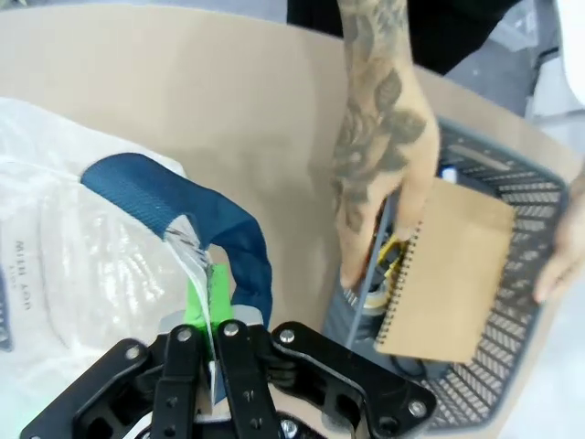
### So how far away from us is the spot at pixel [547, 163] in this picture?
It's roughly 360 mm from the lens.

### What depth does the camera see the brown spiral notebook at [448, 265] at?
The brown spiral notebook at [448, 265] sits about 329 mm away.

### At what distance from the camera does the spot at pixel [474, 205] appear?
The depth is 323 mm.

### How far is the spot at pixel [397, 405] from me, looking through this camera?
77 mm.

